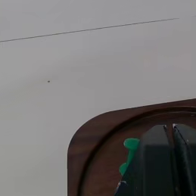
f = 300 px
Query: The tray at [90, 153] to the spot at [138, 164], how far? Use centimetres.
Result: Around 7.2 cm.
Query: Estimate the distance that separates the spot at [86, 137] and the spot at [140, 153]. Use centimetres.
Result: I'd say 7.7 cm.
Query: Distance of the spot at [192, 191] from the lens? Use centimetres.
Result: Depth: 6.0 cm.
Query: the depth at the tray at [90, 153]? Use centimetres.
Result: 14.0 cm, roughly.
Query: Please report how much more distance separates the camera from the spot at [90, 147] than from the spot at [140, 153]. Use centimetres.
Result: Roughly 7.1 cm.
Query: From the spot at [112, 176], how far is the spot at [192, 191]? Use centimetres.
Result: My estimate is 7.3 cm.
Query: Work out how far the spot at [160, 166] is from the camera's viewpoint. Use centimetres.
Result: The camera is 6.7 cm from the spot at [160, 166].
